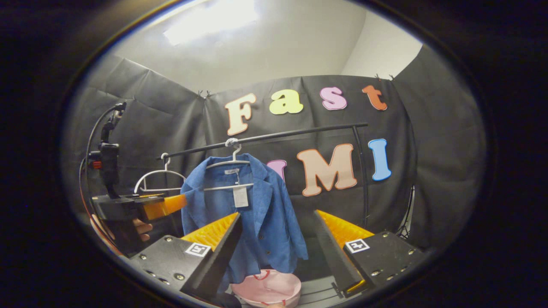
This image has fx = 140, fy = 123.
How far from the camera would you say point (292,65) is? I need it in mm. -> About 1372 mm from the camera.
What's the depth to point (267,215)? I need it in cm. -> Roughly 45 cm.
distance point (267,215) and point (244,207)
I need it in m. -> Somewhere around 0.09 m.
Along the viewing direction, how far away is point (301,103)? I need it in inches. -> I'd say 35 in.
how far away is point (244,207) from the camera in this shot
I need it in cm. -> Its depth is about 45 cm.
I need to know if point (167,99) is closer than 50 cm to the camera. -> nope
